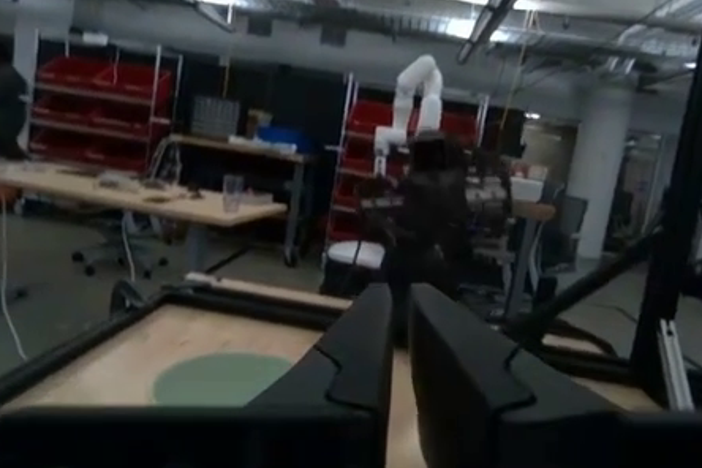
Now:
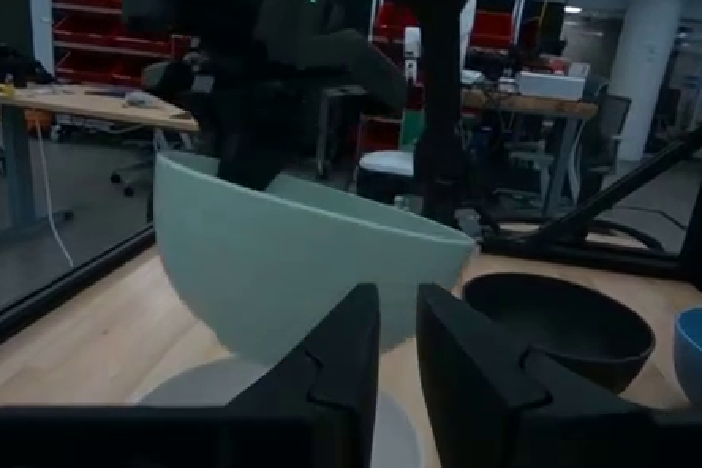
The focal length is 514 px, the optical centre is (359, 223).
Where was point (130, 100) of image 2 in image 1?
[102, 181]
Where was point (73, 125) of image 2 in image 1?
[39, 200]
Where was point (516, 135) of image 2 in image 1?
[480, 231]
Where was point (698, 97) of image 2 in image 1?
[648, 200]
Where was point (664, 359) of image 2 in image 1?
hidden
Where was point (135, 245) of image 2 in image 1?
[94, 338]
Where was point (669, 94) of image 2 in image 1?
[623, 196]
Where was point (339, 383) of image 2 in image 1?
on the gripper
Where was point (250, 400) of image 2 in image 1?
on the gripper
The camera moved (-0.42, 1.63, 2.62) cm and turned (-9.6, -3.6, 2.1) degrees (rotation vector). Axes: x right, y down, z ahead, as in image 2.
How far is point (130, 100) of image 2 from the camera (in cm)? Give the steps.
In image 1: (102, 181)
Lens distortion: small
Without the rotation = (102, 181) rotated by (9.6, 3.6, -2.1) degrees = (132, 104)
Disparity in y = 104 - 100 = 4 px, too small to triangulate
Depth ≈ 260.8 cm
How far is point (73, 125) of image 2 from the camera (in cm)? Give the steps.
In image 1: (39, 200)
Lens distortion: small
Without the rotation = (39, 200) rotated by (9.6, 3.6, -2.1) degrees = (74, 126)
Disparity in x = 74 - 73 = 1 px, too small to triangulate
Depth ≈ 546.3 cm
